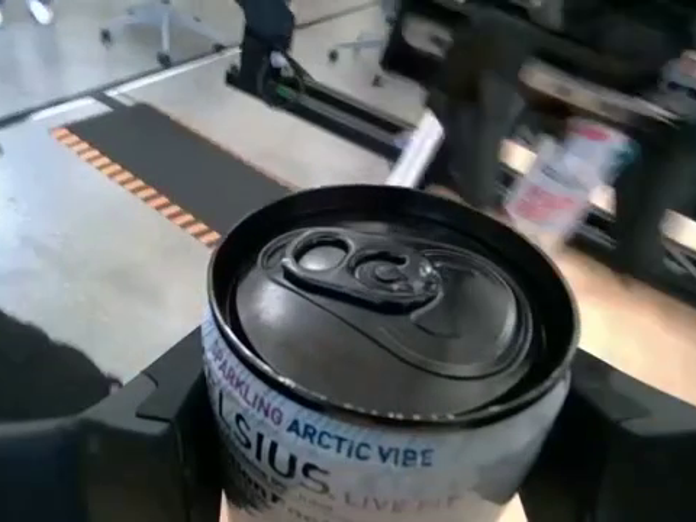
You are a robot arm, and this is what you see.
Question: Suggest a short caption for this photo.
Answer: A gripper holds an unopened drink can above a workshop-like floor.

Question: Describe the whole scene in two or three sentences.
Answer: A drink can with a black top is held between dark gripper jaws in the foreground, its label partly reading "Sparkling Arctic Vibe". Behind it is a smooth grey floor with a dark mat edged in orange and black stripes. Wheeled chair bases and blurry dark equipment fill the background.

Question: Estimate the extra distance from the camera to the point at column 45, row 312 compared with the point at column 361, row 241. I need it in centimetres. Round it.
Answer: 110

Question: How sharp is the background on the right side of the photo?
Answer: It is noticeably blurry, with objects there smeared and hard to make out.

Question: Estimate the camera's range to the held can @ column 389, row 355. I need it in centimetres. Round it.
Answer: 7

